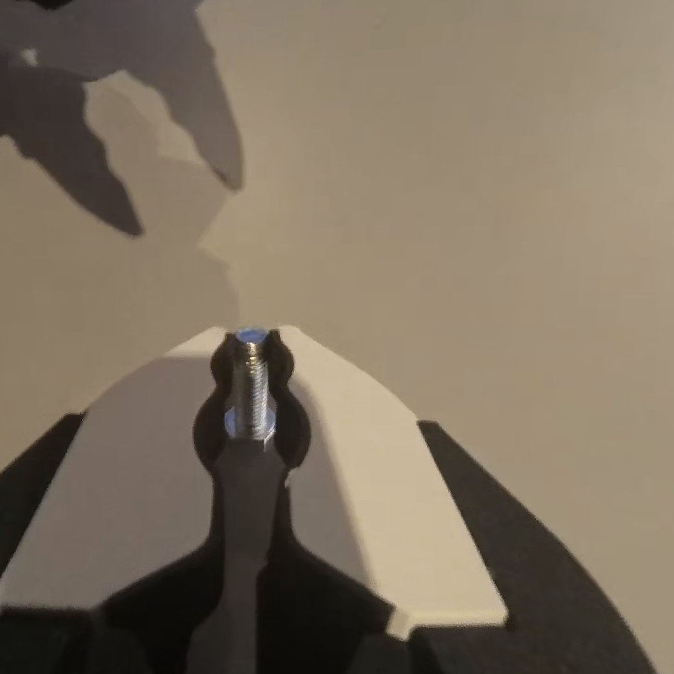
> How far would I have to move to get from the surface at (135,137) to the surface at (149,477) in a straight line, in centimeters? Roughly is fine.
17
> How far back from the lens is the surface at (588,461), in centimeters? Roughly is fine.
18
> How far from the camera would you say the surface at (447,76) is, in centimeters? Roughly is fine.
24
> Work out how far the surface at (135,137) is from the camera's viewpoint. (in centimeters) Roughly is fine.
20
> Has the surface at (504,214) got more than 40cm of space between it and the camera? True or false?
False.
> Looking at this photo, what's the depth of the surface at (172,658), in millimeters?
127
